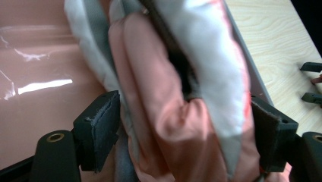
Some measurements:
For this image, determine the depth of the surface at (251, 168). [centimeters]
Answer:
7.0 centimeters
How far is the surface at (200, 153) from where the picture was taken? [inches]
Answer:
2.7 inches
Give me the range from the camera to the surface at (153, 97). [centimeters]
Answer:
7.5 centimeters
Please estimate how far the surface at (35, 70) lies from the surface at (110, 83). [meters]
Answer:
0.089 meters
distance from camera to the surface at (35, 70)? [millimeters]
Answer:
139 millimeters
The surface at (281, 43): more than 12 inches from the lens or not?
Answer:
yes
